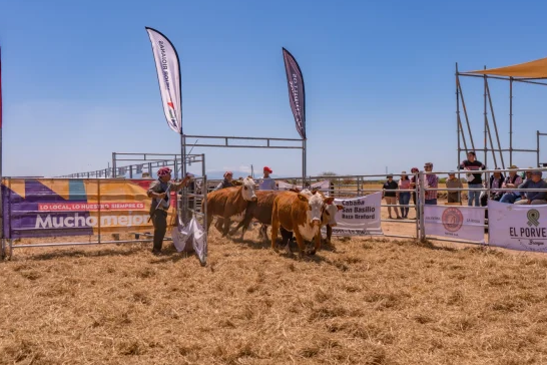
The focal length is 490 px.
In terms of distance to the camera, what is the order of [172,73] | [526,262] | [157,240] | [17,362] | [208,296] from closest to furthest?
[17,362]
[208,296]
[526,262]
[157,240]
[172,73]

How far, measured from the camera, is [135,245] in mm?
9611

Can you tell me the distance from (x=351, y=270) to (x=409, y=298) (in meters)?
1.65

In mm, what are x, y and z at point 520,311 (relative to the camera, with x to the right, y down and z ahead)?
(2503, 1305, 4917)

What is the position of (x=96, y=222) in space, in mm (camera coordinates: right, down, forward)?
(-3261, 730, 8992)

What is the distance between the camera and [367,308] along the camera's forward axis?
5.12 m

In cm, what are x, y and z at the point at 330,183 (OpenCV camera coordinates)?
(165, 2, 1421)

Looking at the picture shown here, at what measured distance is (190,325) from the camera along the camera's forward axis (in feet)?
15.3

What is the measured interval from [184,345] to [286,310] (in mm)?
1325

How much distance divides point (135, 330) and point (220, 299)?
1216 mm

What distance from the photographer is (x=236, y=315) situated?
4944 mm

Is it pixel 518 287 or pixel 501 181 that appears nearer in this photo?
pixel 518 287

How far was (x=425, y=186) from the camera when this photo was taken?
10.6 metres

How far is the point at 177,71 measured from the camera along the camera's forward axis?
1076cm

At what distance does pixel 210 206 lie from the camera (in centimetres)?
1113

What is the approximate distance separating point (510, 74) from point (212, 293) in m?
8.92

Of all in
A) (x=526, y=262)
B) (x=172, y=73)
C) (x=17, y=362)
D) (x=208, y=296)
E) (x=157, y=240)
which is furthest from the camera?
(x=172, y=73)

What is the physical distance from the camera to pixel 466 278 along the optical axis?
247 inches

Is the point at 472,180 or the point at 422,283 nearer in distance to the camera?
the point at 422,283

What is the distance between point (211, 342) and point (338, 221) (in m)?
6.85

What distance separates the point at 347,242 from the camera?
9.90m

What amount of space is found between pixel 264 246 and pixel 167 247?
1.86 m

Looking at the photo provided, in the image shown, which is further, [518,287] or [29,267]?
[29,267]
